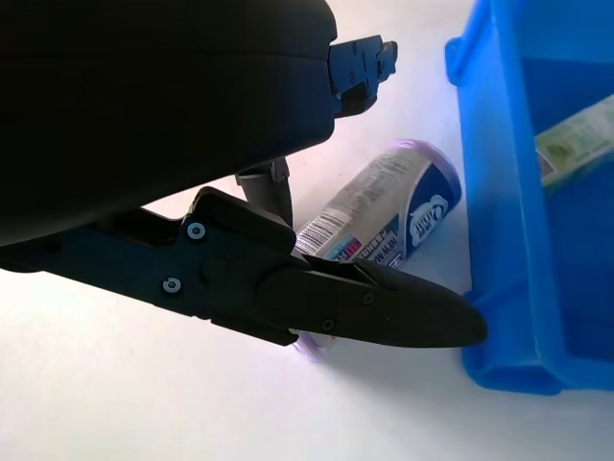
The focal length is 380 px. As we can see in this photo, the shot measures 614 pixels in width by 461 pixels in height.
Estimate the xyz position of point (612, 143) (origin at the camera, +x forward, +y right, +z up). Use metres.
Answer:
(0.201, 0.165, 0.045)

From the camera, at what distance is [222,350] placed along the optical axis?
0.20m

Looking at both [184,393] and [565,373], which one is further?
[184,393]

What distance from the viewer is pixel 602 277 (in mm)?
212

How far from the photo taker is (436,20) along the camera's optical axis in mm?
271

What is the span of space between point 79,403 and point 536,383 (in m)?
0.23

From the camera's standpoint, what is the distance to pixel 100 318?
20.9cm

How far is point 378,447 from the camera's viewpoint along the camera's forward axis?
0.18m

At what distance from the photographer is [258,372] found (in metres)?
0.20

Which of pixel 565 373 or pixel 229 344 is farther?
pixel 229 344

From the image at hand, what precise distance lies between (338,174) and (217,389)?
142 mm

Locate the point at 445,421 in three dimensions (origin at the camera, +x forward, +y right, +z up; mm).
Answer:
(183, 68, -95)

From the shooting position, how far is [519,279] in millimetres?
141

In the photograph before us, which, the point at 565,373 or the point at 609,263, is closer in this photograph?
the point at 565,373

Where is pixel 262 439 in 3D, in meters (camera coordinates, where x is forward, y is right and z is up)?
(0.185, -0.022, -0.105)

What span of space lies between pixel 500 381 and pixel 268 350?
0.377 feet

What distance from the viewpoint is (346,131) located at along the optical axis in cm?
25.1

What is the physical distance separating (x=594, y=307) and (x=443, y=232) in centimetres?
9.1

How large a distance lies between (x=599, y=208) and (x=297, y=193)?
0.18 meters

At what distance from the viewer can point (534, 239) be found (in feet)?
0.45

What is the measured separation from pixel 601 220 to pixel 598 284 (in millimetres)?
39
